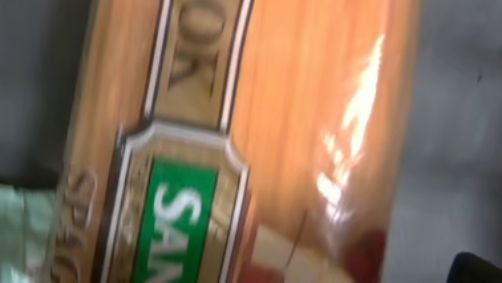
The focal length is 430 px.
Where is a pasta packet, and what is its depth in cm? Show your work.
Pixel: (242, 109)
Opposite edges: (79, 91), (398, 151)
Span in the image = √((398 − 79)² + (151 − 91)²) = 325 px
True span ≈ 6.5 cm
Distance from the camera = focal length × true span ÷ span in the image = 430 × 6.5 ÷ 325 = 8.6 cm
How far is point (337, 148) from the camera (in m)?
0.082
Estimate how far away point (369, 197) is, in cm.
8.2
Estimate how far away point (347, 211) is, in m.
0.082
